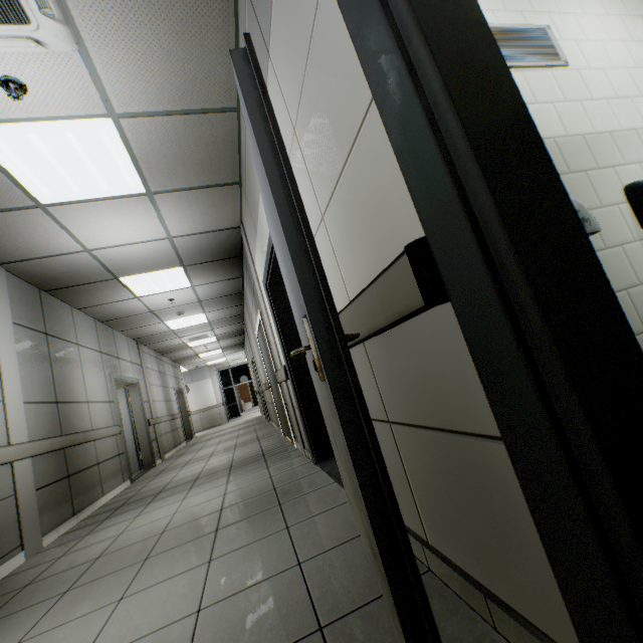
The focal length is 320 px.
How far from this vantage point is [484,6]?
213 centimetres

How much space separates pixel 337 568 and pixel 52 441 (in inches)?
169

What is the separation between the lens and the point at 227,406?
2075 cm

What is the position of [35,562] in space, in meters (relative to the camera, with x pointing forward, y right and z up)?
(3.06, -2.72, -2.29)

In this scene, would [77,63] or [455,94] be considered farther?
[77,63]

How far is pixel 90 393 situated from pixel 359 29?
6.47 m

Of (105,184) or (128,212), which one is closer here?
(105,184)

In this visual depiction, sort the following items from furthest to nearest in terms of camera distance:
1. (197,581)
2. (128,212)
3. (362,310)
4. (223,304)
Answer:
1. (223,304)
2. (128,212)
3. (197,581)
4. (362,310)

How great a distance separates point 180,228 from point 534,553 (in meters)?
4.62

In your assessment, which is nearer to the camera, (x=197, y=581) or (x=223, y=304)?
(x=197, y=581)

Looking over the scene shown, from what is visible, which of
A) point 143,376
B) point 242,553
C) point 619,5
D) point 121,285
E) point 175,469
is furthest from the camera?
point 143,376

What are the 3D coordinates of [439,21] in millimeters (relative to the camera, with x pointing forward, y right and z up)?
(737, 271, 688)

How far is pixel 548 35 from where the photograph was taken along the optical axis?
85.5 inches

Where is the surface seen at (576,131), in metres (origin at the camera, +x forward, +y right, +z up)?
(2.04, 1.61, 1.21)

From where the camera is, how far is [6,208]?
10.2 ft

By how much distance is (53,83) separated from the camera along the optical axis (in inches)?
86.4

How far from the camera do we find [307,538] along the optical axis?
1.91 m

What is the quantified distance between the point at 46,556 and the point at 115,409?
352 centimetres

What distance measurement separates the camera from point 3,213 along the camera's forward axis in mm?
3154

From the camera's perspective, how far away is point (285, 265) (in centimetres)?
144

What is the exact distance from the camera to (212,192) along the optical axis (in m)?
3.77

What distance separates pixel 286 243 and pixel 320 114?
68 centimetres

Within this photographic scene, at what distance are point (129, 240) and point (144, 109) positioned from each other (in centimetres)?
209
